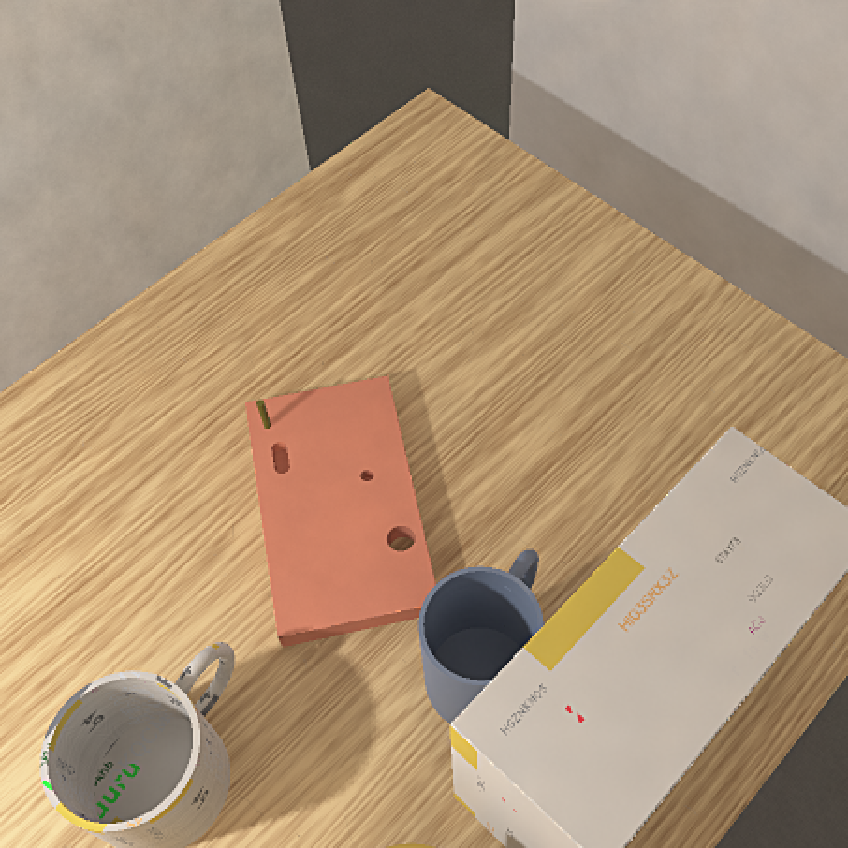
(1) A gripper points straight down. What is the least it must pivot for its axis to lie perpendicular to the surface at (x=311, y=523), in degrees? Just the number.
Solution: 0
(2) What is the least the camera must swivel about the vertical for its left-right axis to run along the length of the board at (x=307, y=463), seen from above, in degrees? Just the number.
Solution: 78
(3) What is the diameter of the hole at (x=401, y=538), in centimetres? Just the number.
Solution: 2.0
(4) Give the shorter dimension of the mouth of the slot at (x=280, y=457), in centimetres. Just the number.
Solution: 1.1
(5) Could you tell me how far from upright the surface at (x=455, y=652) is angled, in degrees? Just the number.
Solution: 90
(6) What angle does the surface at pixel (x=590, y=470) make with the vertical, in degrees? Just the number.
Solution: 90
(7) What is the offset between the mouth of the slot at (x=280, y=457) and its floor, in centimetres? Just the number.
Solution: 1.1
